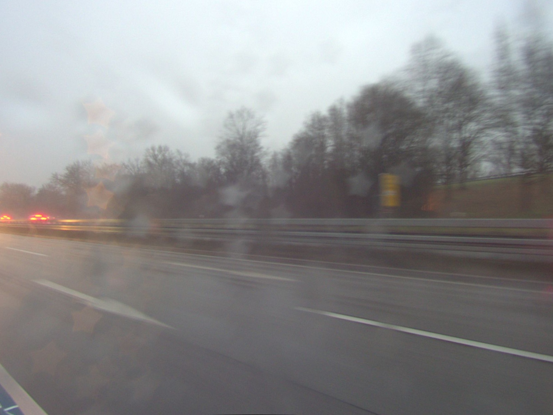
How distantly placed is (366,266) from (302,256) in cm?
202

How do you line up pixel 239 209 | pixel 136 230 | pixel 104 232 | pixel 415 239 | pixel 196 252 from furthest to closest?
pixel 239 209
pixel 104 232
pixel 136 230
pixel 196 252
pixel 415 239

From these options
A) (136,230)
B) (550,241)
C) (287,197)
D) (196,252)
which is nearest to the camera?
(550,241)

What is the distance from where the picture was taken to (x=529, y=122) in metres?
27.7

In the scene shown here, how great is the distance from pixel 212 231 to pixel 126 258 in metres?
4.27

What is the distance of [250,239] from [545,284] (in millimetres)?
8993

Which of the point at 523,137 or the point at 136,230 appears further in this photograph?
the point at 523,137

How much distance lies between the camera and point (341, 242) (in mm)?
10149

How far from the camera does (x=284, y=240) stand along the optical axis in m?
11.4

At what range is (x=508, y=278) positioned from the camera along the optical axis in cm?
457

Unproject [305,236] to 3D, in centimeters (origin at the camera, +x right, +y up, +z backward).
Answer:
(89, -89, -1095)

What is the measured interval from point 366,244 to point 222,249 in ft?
17.9

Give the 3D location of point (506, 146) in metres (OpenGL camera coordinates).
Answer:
(19.04, 4.94, -29.71)

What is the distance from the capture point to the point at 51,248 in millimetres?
15286

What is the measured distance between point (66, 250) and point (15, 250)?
2.83m

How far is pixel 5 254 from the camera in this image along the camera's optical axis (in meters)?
13.7

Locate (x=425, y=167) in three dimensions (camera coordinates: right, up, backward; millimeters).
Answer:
(12313, 3265, -29394)

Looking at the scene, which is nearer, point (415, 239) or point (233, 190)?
point (415, 239)

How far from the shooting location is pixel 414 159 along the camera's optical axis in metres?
29.6

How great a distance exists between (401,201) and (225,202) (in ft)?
89.7

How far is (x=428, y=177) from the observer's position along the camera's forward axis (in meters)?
29.5

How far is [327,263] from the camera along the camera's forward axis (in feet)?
31.3

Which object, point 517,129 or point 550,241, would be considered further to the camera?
point 517,129
